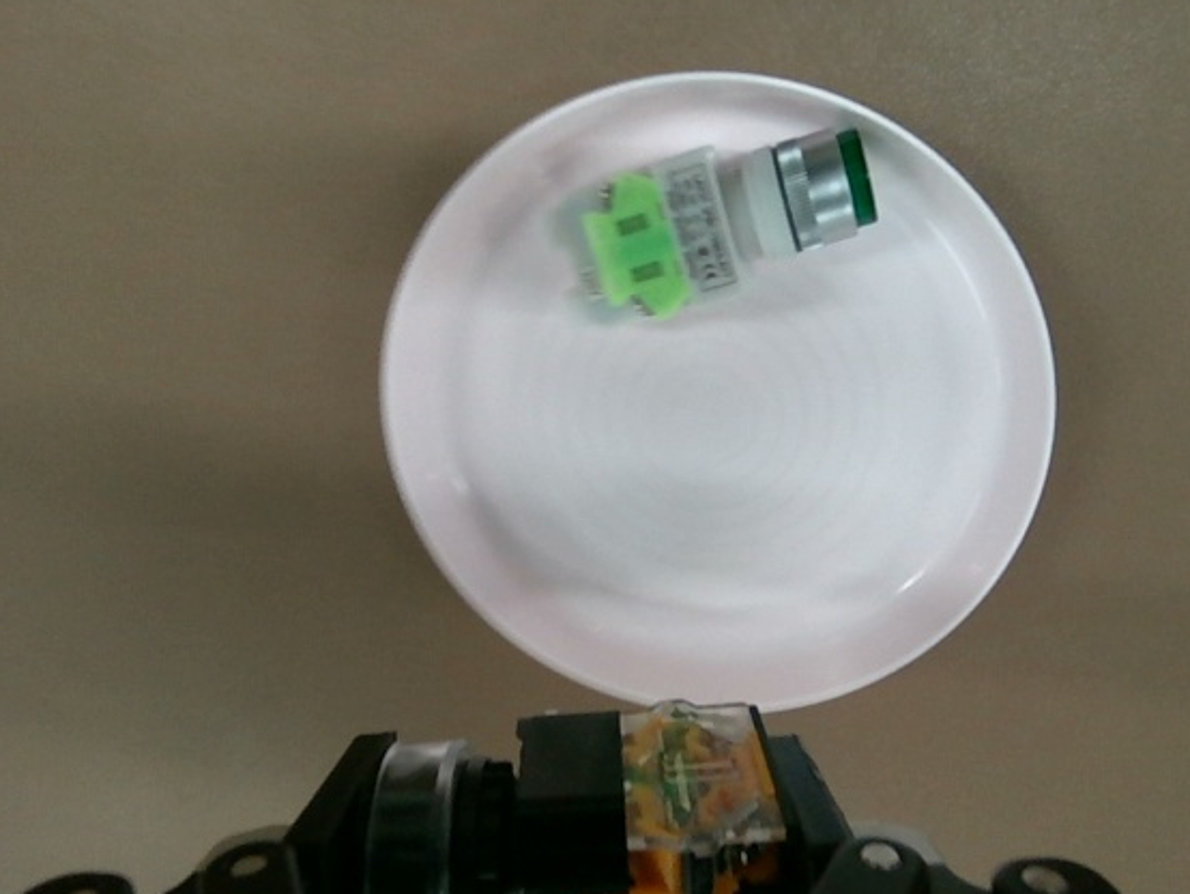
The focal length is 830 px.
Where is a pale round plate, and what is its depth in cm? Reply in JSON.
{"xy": [746, 499], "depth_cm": 25.6}
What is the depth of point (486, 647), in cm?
29.7
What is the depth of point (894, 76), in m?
0.209
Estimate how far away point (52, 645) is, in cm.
33.6
